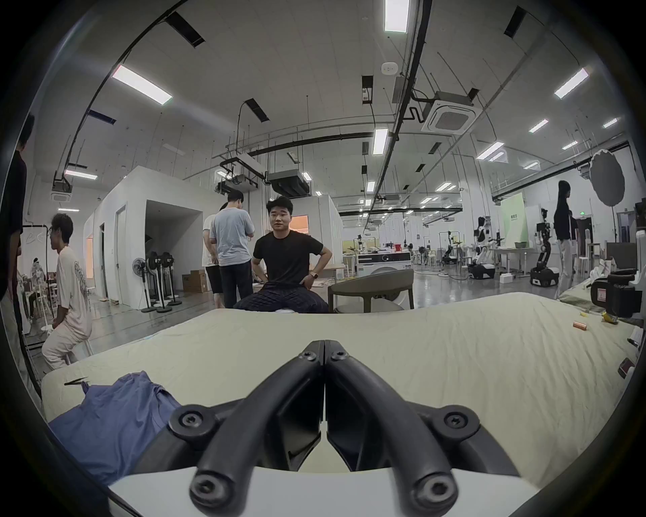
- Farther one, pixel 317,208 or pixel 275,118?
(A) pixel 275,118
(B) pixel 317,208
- B
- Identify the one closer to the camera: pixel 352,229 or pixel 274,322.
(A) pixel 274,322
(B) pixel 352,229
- A
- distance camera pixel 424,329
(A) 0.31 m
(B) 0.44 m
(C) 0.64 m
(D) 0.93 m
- C
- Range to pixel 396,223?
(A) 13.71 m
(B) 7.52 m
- B
